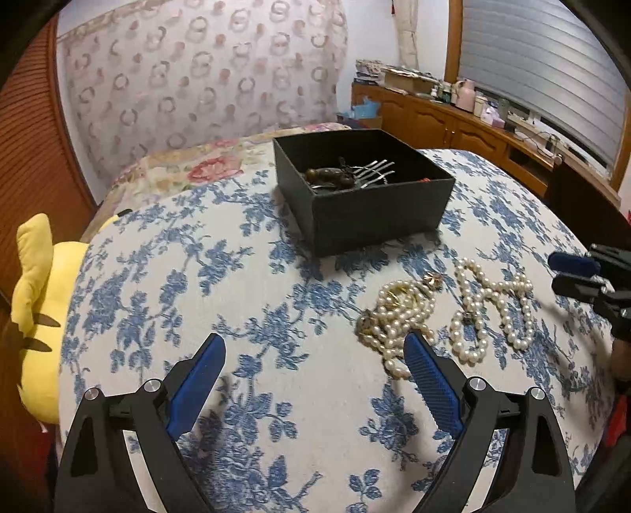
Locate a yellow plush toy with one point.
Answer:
(36, 316)

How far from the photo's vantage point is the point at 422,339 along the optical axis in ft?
0.32

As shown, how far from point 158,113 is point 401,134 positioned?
1864 millimetres

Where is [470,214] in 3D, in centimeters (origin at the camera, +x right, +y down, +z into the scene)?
(17.9, -6.3, 23.5)

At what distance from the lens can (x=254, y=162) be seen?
37.58 inches

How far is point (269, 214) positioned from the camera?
22.5 cm

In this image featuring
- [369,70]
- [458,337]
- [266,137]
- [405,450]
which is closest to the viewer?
[405,450]

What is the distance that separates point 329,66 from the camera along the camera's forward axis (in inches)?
60.69

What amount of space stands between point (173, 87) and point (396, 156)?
1.93 meters

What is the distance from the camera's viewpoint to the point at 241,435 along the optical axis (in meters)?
0.10

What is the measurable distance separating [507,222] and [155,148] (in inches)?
84.59

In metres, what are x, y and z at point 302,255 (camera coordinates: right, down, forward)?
(-0.010, -0.010, 0.190)

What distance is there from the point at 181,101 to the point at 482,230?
202.6cm

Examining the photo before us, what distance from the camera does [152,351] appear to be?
13.2 centimetres

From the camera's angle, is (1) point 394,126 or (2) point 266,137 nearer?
(2) point 266,137

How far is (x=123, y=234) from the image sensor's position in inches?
8.38

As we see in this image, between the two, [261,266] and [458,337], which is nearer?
[458,337]

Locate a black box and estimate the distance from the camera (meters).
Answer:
(367, 190), 0.150 meters

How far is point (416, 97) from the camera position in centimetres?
127.7
